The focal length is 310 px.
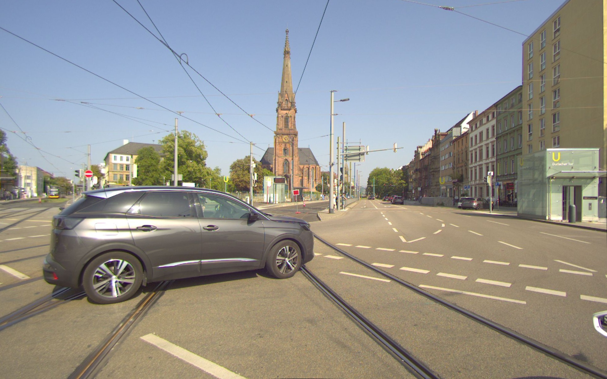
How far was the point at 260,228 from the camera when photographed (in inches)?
211

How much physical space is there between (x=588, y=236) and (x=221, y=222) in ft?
36.9

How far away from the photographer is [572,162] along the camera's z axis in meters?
18.9

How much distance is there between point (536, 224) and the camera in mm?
13148

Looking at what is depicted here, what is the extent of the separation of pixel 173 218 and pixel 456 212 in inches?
708

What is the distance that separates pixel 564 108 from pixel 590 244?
36.0 meters

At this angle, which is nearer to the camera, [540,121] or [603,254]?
[603,254]

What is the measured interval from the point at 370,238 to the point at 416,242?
127cm

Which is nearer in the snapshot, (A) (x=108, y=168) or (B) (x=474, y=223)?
(A) (x=108, y=168)

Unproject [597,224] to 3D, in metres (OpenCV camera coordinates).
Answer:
(12.37, 1.34, 13.20)

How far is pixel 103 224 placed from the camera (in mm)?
4147

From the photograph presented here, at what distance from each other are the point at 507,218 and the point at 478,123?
173 ft

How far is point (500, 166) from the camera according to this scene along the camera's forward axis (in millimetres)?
51341

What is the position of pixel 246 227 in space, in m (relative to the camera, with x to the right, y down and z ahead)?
(-1.00, 0.58, 5.25)

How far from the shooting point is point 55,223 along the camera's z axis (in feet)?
12.7

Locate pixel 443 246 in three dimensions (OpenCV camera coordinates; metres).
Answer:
(3.37, 1.28, 7.60)

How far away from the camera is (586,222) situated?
46.0 feet

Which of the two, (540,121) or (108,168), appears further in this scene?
(540,121)

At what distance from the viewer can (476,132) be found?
204 feet

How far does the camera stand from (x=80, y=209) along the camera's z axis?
4104 mm

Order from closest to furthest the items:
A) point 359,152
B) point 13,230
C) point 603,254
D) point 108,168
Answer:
1. point 13,230
2. point 108,168
3. point 603,254
4. point 359,152

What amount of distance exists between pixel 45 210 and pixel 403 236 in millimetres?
8261

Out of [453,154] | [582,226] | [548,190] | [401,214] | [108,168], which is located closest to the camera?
[108,168]
